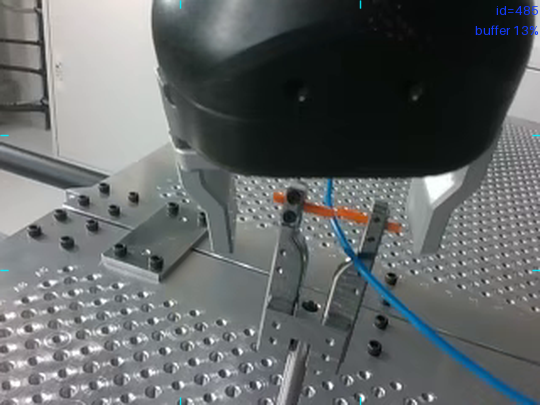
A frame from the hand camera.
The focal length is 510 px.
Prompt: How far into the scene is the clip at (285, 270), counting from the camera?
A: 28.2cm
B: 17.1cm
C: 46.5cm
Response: B: 17.1cm

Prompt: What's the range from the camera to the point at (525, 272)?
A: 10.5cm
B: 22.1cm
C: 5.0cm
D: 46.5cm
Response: D: 46.5cm

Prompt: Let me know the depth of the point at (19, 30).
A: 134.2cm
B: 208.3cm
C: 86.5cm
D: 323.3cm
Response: B: 208.3cm

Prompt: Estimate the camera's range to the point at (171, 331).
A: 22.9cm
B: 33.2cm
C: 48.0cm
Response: B: 33.2cm

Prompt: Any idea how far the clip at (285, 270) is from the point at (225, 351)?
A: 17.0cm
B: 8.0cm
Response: A: 17.0cm

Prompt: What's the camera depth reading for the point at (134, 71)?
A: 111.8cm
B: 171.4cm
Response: B: 171.4cm

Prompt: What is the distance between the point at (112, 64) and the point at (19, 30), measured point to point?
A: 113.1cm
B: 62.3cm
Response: B: 62.3cm

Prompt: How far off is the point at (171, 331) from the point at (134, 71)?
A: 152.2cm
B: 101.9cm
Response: A: 152.2cm

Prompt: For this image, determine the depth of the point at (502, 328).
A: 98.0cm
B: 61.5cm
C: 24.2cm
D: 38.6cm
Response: D: 38.6cm

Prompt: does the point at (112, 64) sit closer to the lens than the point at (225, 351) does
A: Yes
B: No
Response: B: No

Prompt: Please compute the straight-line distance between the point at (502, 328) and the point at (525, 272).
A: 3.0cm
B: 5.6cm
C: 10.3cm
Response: C: 10.3cm

